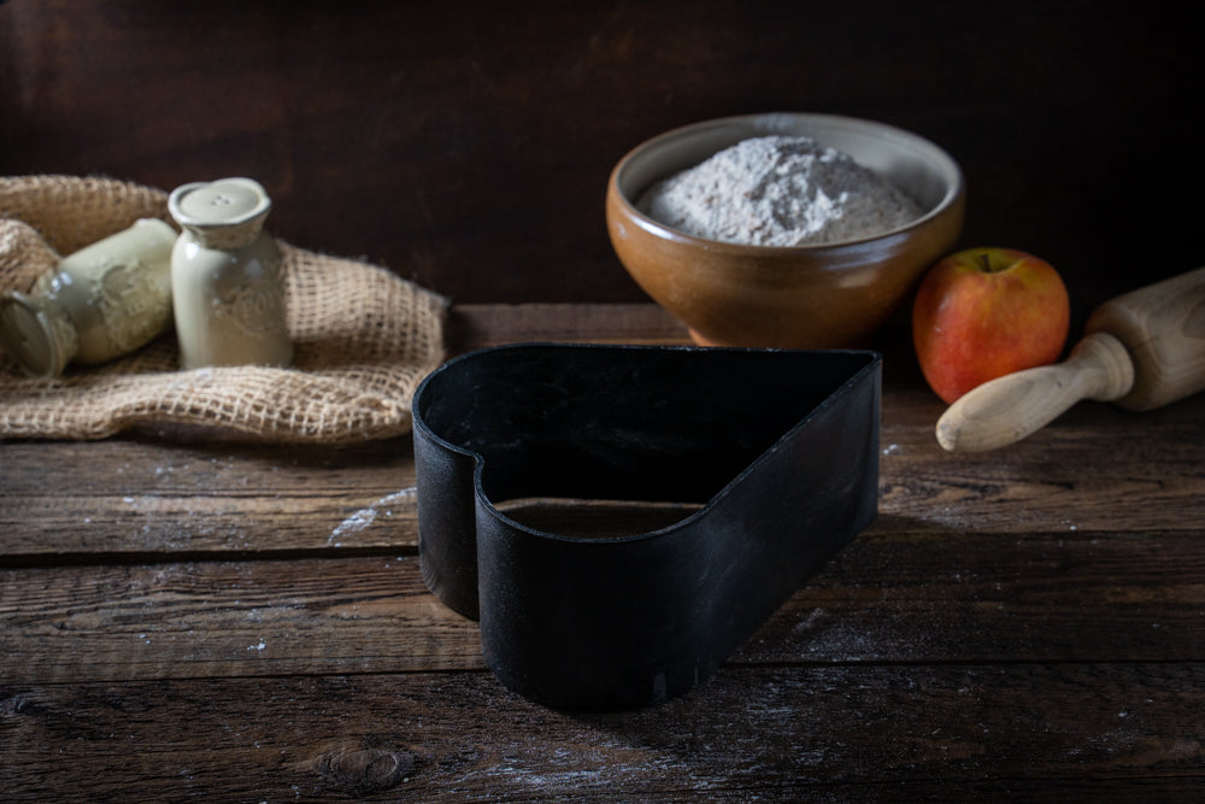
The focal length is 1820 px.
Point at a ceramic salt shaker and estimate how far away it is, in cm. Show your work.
Location: (228, 277)
Edges: (216, 181), (237, 364)
Span in the image = sqrt((237 - 216)^2 + (364 - 181)^2) = 184 px
Physical span: about 9.2 cm
Distance = focal length * physical span / span in the image = 1820 * 9.2 / 184 = 91.0 cm
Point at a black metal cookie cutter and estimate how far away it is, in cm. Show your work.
Location: (638, 449)
Edges: (421, 561), (876, 441)
Span in the image = sqrt((876 - 421)^2 + (561 - 441)^2) = 471 px
Physical span: about 19.7 cm
Distance = focal length * physical span / span in the image = 1820 * 19.7 / 471 = 76.1 cm
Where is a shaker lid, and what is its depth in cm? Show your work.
Location: (219, 203)
Edges: (169, 206), (270, 199)
Span in the image = sqrt((270 - 169)^2 + (206 - 199)^2) = 101 px
Physical span: about 5.1 cm
Distance = focal length * physical span / span in the image = 1820 * 5.1 / 101 = 91.9 cm
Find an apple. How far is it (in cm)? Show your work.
Location: (987, 318)
Edges: (916, 353), (1062, 281)
Span in the image = sqrt((1062 - 916)^2 + (353 - 281)^2) = 163 px
Physical span: about 7.8 cm
Distance = focal length * physical span / span in the image = 1820 * 7.8 / 163 = 87.1 cm
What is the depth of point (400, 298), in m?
0.983
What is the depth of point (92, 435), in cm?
88.0
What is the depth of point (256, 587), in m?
0.789
